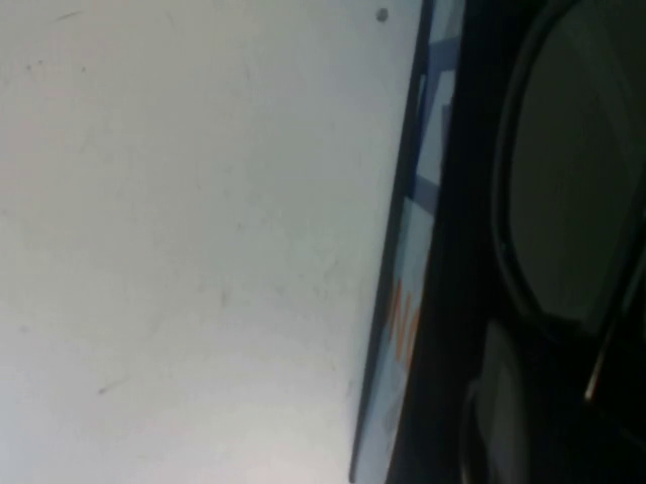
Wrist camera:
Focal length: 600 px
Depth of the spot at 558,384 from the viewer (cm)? Looks like 8.9 centimeters.
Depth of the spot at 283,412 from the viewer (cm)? Looks like 18.6 centimeters.
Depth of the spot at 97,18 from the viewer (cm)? Looks like 15.8 centimeters.
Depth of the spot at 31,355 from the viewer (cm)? Looks like 17.7 centimeters.
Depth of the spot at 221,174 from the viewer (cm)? Looks like 16.9 centimeters.
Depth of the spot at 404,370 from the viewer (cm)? Looks like 14.9 centimeters.
